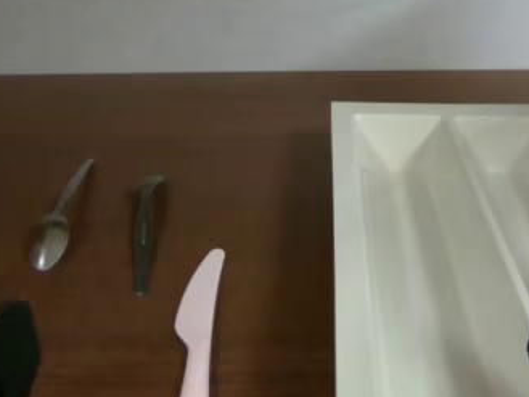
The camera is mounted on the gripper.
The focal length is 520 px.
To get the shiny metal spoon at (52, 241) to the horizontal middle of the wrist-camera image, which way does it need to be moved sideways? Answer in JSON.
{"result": "right"}

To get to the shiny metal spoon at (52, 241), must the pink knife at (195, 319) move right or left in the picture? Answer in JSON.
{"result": "left"}

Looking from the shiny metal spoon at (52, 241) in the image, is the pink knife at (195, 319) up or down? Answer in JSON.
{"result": "down"}

